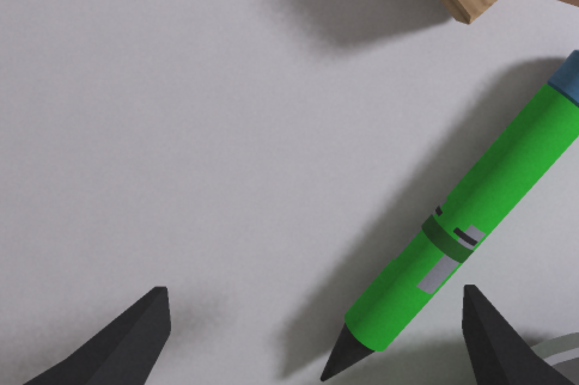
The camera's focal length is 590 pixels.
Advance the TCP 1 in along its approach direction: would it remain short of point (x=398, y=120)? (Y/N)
Y

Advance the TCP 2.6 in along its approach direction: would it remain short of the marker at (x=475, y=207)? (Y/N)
N

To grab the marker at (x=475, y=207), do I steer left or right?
From what I can see, right.

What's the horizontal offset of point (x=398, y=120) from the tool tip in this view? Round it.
0.02 m right, more or less.

